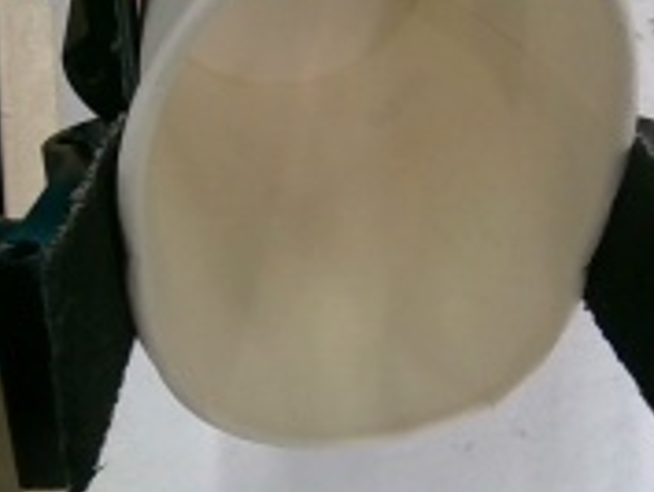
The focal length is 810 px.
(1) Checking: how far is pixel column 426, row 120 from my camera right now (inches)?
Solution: 4.8 inches
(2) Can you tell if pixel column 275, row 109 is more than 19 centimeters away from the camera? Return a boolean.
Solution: false
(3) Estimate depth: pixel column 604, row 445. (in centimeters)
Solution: 21.4 centimeters
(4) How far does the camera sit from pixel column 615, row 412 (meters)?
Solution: 0.215 meters
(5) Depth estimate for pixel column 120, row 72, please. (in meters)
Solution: 0.099 meters
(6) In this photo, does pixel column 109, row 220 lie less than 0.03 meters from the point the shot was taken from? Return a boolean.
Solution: false
